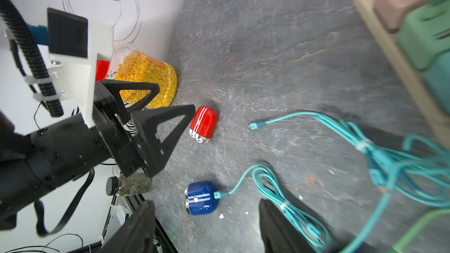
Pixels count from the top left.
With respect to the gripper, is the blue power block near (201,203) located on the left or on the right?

left

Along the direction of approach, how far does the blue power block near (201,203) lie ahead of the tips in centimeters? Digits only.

14.7

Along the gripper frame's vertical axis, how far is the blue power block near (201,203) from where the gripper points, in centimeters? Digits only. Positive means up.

-19.3

